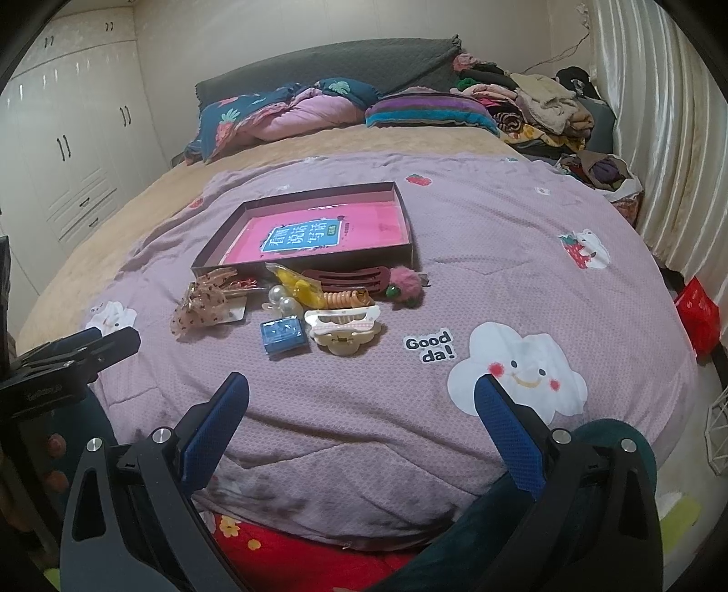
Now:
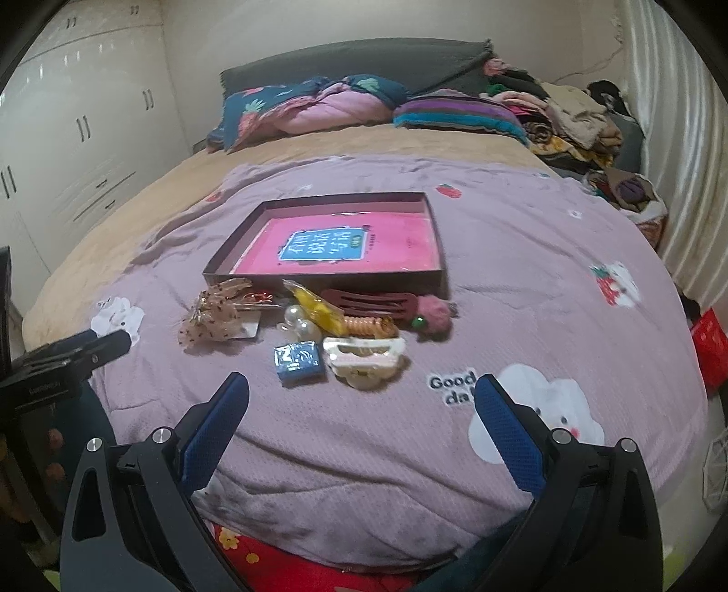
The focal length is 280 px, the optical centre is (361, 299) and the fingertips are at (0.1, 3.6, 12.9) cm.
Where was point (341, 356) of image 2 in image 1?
[322, 325]
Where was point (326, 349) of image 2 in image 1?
[308, 322]
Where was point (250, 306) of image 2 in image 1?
[236, 292]
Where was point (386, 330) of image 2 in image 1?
[362, 301]
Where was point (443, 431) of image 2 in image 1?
[423, 386]
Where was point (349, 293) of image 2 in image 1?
[326, 272]
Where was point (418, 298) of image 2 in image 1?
[390, 270]
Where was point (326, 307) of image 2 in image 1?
[305, 282]
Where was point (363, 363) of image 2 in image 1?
[342, 328]
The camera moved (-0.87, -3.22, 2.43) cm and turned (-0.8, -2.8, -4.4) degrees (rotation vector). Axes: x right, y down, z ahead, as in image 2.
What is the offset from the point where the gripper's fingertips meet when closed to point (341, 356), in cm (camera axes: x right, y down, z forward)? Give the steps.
Match in image 1: (322, 325)
Lens distortion: small
With the camera's turn undone = (322, 325) rotated by (0.8, 2.8, 4.4) degrees = (334, 318)
Shift in y = 318 − 356 = -38 px
Pixels from centre = 318 − 299 = 19 px
Depth = (focal length × move down − pixels from centre × move ahead) / shift = (280 × (-3.22) − 19 × 2.43) / (-38) = (-901.6 − 46.17) / (-38) = -947.77 / (-38) = 24.9 cm
Right of the camera = (x − centre x) × depth / focal length = (341 − 361) × 24.9 / 280 = -1.8 cm
Down from the camera = (y − centre y) × depth / focal length = (356 − 299) × 24.9 / 280 = 5.1 cm
Offset = (right, down, depth) − fingertips = (-1.8, 5.1, 24.9) − (0.1, 3.6, 12.9) = (-1.9, 1.5, 12.0) cm
Between the fingers? no
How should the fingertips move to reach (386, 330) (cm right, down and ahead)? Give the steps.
Match in image 1: (362, 301)
Lens distortion: small
With the camera's turn undone = (362, 301) rotated by (0.8, 2.8, 4.4) degrees = (376, 298)
Shift in y = 298 − 330 = -32 px
Pixels from centre = 298 − 299 = -1 px
Depth = (focal length × move down − pixels from centre × move ahead) / shift = (280 × (-3.22) − (-1) × 2.43) / (-32) = (-901.6 − (-2.43)) / (-32) = -899.17 / (-32) = 28.1 cm
Right of the camera = (x − centre x) × depth / focal length = (386 − 361) × 28.1 / 280 = 2.5 cm
Down from the camera = (y − centre y) × depth / focal length = (330 − 299) × 28.1 / 280 = 3.1 cm
Offset = (right, down, depth) − fingertips = (2.5, 3.1, 28.1) − (0.1, 3.6, 12.9) = (2.4, -0.5, 15.2) cm
Between the fingers? no
